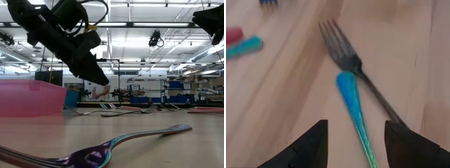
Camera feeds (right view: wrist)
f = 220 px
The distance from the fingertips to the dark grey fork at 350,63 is 13 centimetres.
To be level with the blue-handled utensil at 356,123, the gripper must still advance 7 centimetres.
